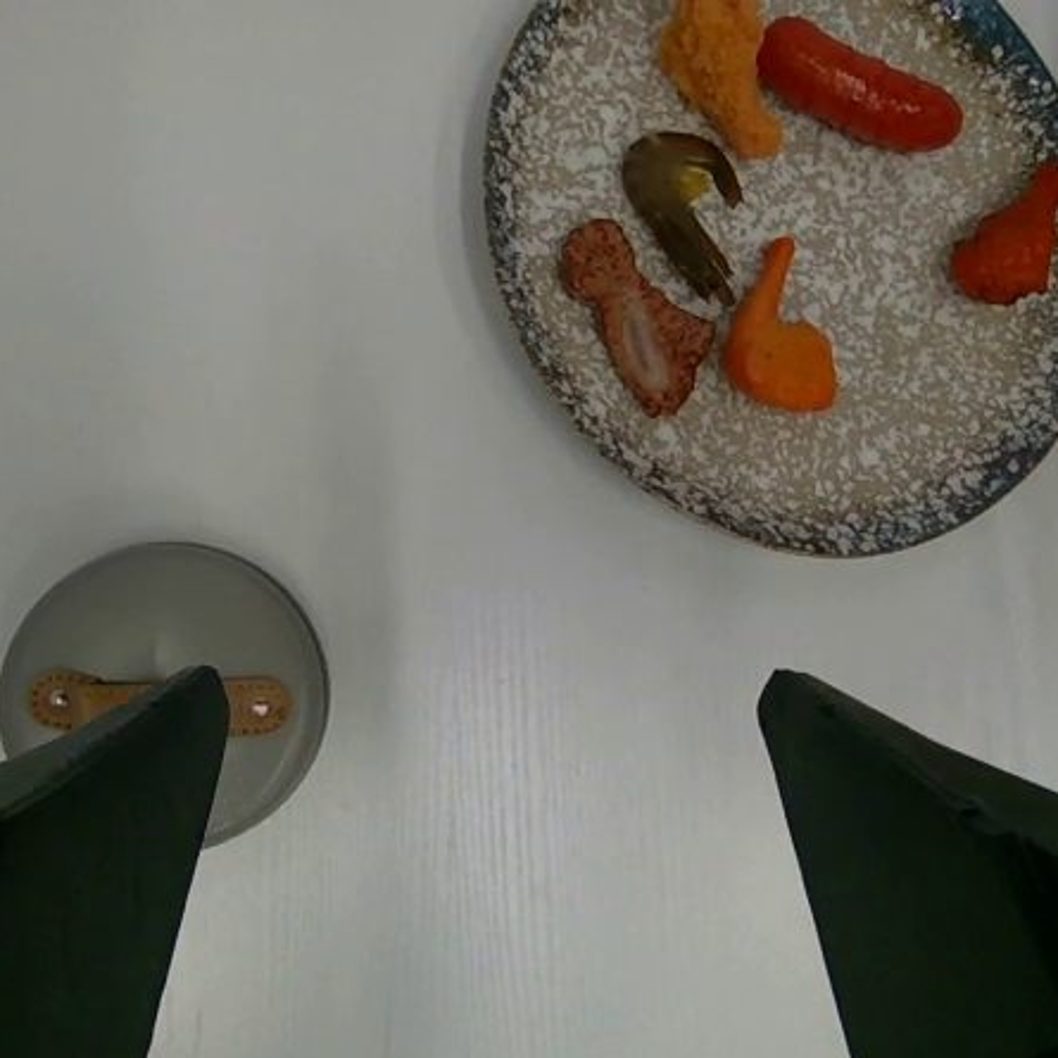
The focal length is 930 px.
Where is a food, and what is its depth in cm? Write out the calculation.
Pixel: (864, 79)
Edges: (761, 45), (953, 140)
Size in the image = sqrt((953 - 761)^2 + (140 - 45)^2) = 214 px
Physical size ≈ 9.0 cm
Depth = focal length * physical size / size in the image = 930 * 9.0 / 214 = 39.1 cm
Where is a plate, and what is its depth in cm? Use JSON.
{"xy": [890, 455], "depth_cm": 38.7}
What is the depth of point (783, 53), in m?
0.363
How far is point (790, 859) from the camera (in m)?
0.376
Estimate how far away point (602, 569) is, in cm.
36.4
